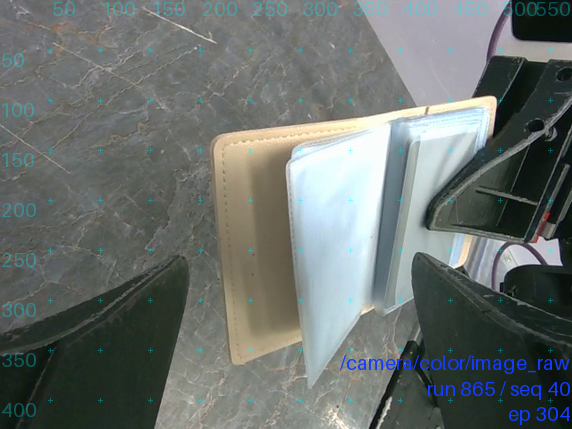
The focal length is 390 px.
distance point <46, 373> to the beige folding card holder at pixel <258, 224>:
83 millimetres
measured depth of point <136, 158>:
278 millimetres
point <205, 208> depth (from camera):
303 millimetres
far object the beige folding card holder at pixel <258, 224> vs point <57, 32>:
point <57, 32>
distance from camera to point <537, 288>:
389 millimetres
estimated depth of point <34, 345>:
72 millimetres
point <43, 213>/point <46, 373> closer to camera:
point <46, 373>
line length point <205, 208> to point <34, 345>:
234 millimetres
